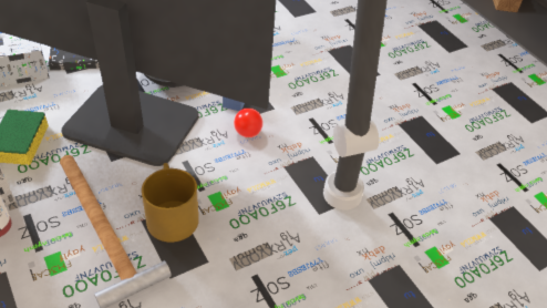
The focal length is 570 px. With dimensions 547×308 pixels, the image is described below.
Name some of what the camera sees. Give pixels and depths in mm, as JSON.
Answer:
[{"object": "hammer", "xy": [111, 244], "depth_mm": 919}]

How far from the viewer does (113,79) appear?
102.6cm

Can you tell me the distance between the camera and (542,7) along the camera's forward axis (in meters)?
1.552

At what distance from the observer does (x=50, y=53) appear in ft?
4.086

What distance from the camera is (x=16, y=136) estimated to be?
41.48 inches

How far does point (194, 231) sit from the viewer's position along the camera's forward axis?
3.192ft

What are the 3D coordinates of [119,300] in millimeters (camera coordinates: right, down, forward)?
(-227, 218, 869)

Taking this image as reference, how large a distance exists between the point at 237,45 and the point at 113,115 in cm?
31.7

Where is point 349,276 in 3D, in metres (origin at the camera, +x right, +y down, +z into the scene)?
(0.125, 0.200, 0.929)

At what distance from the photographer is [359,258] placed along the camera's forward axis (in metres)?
0.954

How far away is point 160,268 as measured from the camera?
89.2cm

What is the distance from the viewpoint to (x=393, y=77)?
130.0 centimetres
